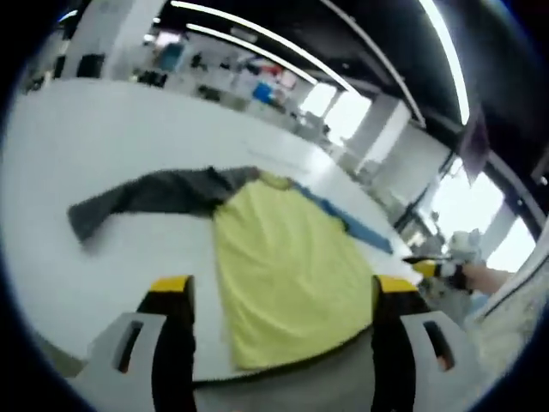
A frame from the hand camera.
closer to camera (the spot at pixel 309,196 vs the spot at pixel 424,149) ... the spot at pixel 309,196
the spot at pixel 208,178 depth value ... 348 mm
depth of the spot at pixel 221,152 ... 484 mm
camera depth of the spot at pixel 315,143 ... 2420 mm
the spot at pixel 220,61 depth ... 5789 mm
sensor-to-spot at pixel 172,135 distance ... 419 mm
Euclidean the spot at pixel 315,143–the spot at pixel 220,61 ... 6856 mm
